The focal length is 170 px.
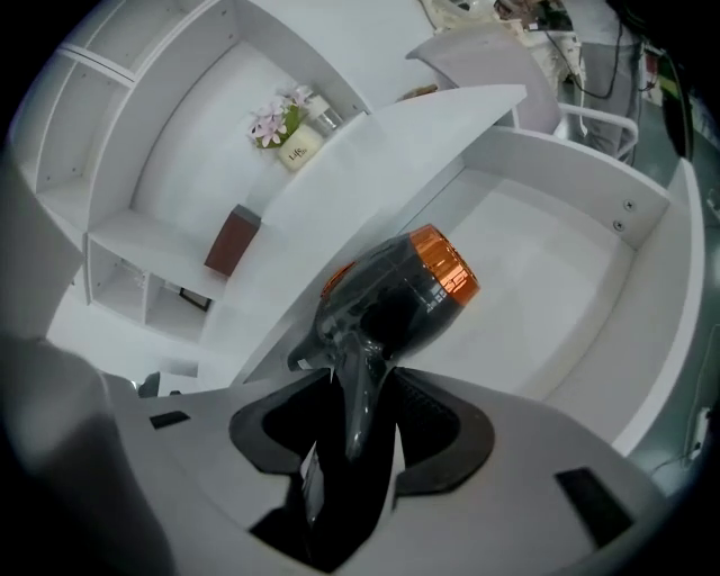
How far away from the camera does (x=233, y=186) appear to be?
18.48 inches

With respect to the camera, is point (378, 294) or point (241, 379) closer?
point (378, 294)

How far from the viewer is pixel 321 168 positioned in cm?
30.0

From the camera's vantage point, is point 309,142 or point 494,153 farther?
point 309,142

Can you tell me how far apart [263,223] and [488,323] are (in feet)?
1.856

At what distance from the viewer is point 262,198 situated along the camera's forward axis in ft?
1.757

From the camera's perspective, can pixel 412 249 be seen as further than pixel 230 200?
No

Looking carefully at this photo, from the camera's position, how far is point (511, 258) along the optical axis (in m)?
0.153

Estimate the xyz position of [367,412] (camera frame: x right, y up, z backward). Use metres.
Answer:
(0.003, -0.073, -0.086)

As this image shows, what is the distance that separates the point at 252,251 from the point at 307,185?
22.1 centimetres

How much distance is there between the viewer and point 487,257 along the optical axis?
17.1 cm

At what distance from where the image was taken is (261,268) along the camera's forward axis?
0.269m

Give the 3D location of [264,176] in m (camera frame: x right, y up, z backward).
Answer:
(-0.347, 0.398, -0.495)

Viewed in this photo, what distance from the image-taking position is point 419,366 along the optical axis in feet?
0.572

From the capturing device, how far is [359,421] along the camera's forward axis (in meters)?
0.084

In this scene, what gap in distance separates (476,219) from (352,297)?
0.684ft

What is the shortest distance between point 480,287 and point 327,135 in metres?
0.559

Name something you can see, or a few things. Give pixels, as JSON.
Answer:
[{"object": "open drawer", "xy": [563, 260]}, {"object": "hair dryer", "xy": [397, 296]}, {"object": "desk", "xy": [383, 156]}]
